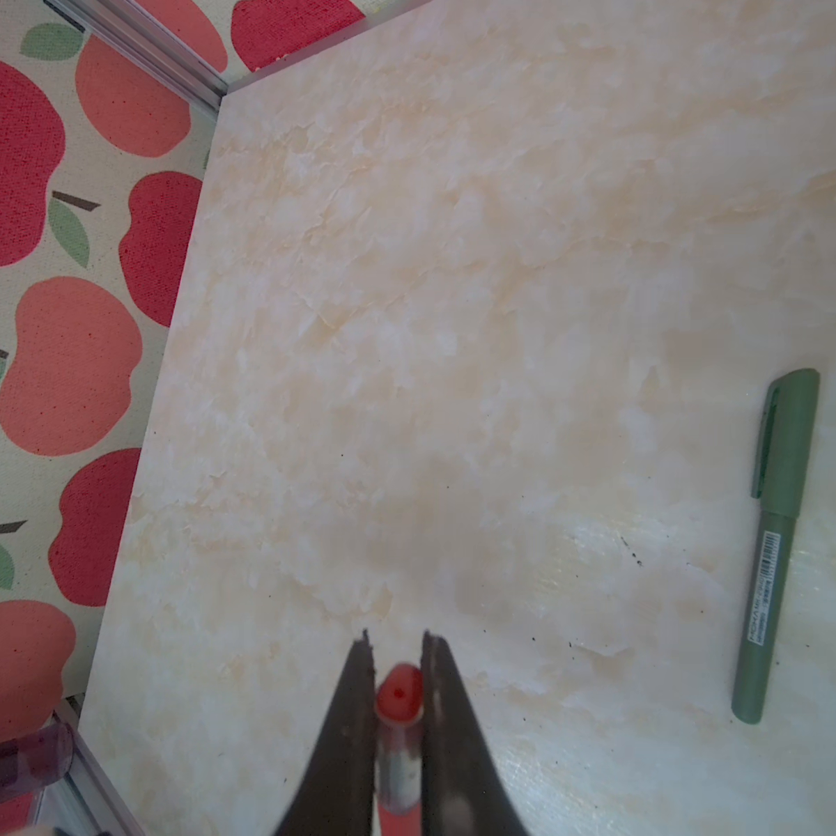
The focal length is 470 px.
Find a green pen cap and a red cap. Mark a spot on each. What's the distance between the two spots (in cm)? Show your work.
Green pen cap: pixel (791, 398), depth ≈ 19.6 cm
Red cap: pixel (400, 689), depth ≈ 8.8 cm
Offset in the image plane ≈ 17.3 cm
Depth offset = 19.6 - 8.8 = 10.8 cm
Distance = sqrt(offset in the image plane^2 + depth offset^2) = sqrt(17.3^2 + 10.8^2) = 20.4 cm
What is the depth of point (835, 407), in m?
0.197
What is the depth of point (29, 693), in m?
0.535
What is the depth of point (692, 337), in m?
0.232
